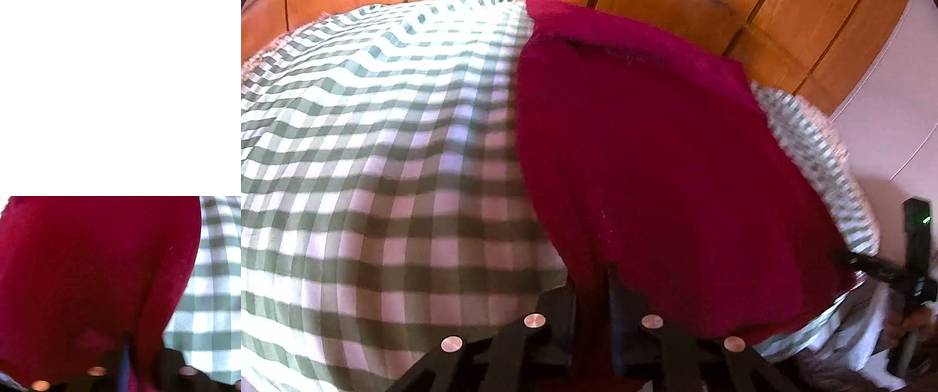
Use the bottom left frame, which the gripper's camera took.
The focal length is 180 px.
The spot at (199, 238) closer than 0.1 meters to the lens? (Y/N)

N

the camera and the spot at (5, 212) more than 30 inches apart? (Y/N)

N

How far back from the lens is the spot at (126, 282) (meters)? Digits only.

0.157

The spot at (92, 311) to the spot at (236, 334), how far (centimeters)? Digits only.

11.7

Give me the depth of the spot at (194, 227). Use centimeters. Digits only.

16.1

